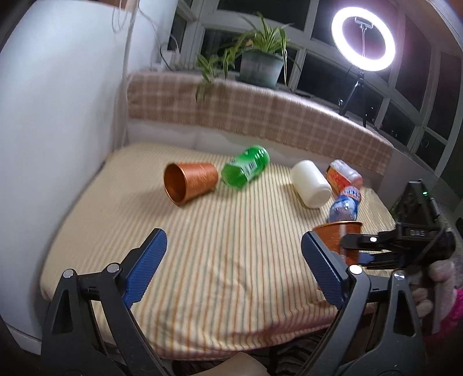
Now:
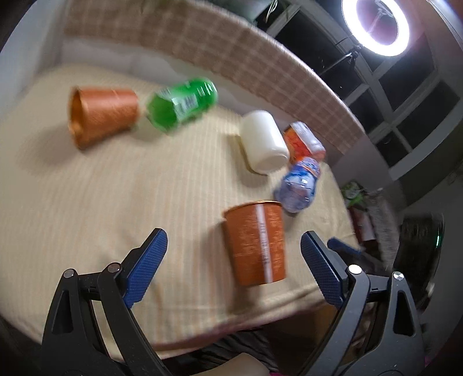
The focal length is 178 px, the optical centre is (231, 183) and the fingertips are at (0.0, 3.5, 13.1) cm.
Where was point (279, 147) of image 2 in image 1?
[322, 184]
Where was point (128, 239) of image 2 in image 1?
[226, 259]
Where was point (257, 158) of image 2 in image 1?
[308, 196]
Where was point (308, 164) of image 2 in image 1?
[349, 191]
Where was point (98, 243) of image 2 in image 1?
[203, 262]
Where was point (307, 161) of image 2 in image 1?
[348, 189]
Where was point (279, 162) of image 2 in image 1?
[325, 195]
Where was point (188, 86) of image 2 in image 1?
[247, 153]
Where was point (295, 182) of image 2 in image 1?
[340, 207]
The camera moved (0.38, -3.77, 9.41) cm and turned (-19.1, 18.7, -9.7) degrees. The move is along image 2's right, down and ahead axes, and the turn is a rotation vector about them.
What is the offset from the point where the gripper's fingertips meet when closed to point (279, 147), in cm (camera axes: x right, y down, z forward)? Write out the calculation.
Match in image 1: (322, 184)
Lens distortion: too large to triangulate
Depth ≈ 27.5 cm
Right of the camera ≈ 7.6 cm
Down from the camera ≈ -5.8 cm
From the fingertips = (right, down, depth) - fingertips = (7.6, -5.8, 27.5) - (0.0, 3.5, 13.1) = (7.6, -9.3, 14.4) cm
Between the fingers? no
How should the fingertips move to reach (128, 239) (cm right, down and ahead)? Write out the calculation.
Match in image 1: (226, 259)
Lens distortion: large, but it has little effect on this depth
Without the rotation = (226, 259) rotated by (19.1, -18.7, 9.7) degrees = (160, 191)
Parallax in y = 191 - 239 = -48 px
Pixels from centre = 191 - 183 = 8 px
Depth = (focal length · move down - pixels from centre · move ahead) / parallax = (178 · (-3.77) - 8 · 9.41) / (-48) = (-671.06 - 75.28) / (-48) = -746.34 / (-48) = 15.5 cm
Right of the camera ≈ -10.6 cm
Down from the camera ≈ 5.8 cm
From the fingertips = (right, down, depth) - fingertips = (-10.6, 5.8, 15.5) - (0.0, 3.5, 13.1) = (-10.6, 2.3, 2.4) cm
Between the fingers? no
